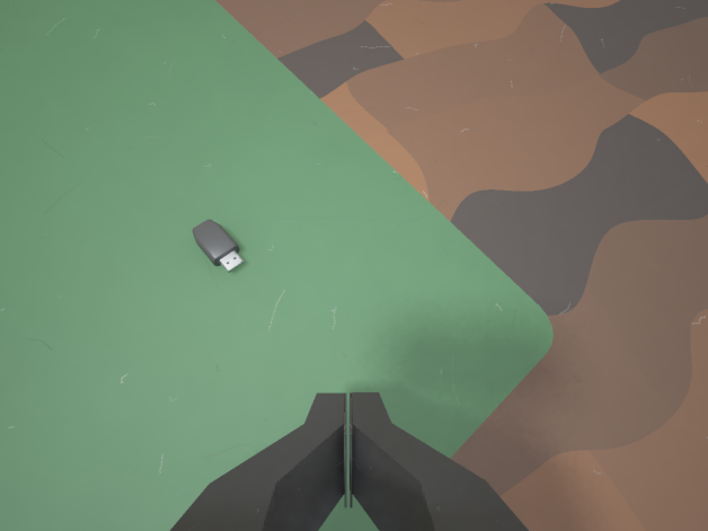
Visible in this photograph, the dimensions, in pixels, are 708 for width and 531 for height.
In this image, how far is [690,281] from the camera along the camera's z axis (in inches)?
7.35

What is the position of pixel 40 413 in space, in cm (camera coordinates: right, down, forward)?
(-11.4, 5.4, 13.4)

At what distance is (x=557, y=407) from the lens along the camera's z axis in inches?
6.03

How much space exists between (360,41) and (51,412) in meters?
0.26

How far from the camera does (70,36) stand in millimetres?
223

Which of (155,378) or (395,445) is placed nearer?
(395,445)

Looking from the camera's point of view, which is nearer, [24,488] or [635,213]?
[24,488]

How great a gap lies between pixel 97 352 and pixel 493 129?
23.0cm

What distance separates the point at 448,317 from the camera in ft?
0.54

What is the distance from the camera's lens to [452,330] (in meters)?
0.16

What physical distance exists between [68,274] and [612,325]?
0.799ft

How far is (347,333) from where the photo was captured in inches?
6.23

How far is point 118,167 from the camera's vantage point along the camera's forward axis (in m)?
0.18

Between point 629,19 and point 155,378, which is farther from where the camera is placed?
point 629,19

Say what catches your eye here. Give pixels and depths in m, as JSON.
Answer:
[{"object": "plug", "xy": [218, 245], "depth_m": 0.162}]

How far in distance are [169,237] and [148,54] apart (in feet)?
0.43

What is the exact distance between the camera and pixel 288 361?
15.1cm

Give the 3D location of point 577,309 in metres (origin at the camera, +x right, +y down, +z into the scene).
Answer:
(0.104, 0.021, 0.174)
